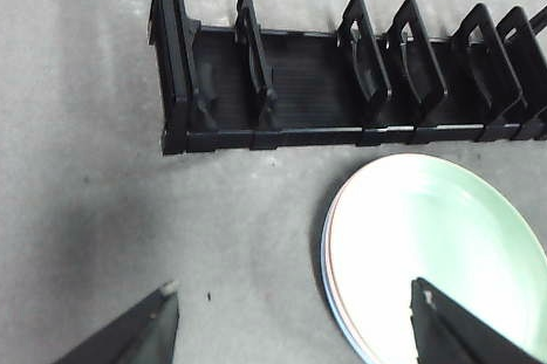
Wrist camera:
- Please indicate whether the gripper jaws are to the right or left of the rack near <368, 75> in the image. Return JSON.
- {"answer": "left"}
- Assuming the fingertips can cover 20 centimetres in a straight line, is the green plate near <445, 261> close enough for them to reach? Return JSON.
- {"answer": false}
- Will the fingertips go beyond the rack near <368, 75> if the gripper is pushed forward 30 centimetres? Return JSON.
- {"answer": false}
